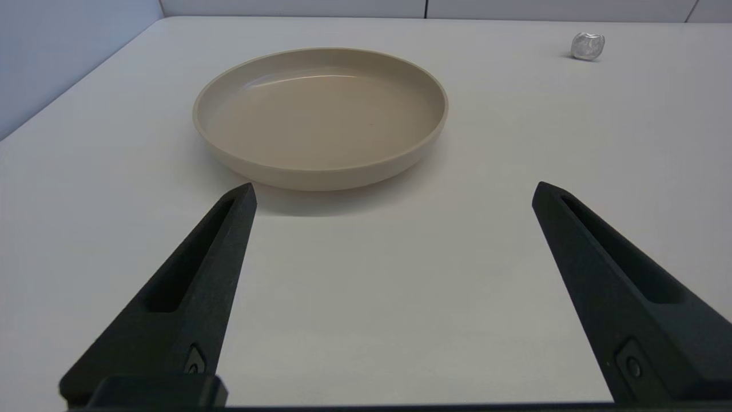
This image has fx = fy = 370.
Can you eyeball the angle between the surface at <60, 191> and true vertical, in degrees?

90

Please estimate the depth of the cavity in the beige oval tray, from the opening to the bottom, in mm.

28

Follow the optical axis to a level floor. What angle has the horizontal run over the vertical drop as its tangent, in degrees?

47

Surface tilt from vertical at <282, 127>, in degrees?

88

